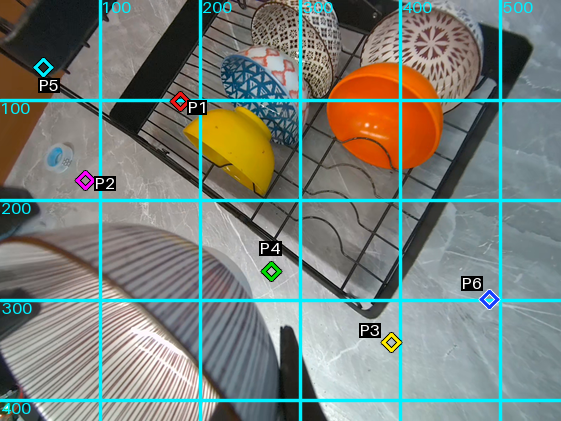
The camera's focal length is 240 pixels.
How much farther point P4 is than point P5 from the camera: 196 mm.
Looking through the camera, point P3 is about 259 mm away.
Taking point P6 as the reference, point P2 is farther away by 151 mm.
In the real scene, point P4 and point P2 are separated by 364 mm, point to point.
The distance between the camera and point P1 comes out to 391 mm.
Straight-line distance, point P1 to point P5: 313 mm.
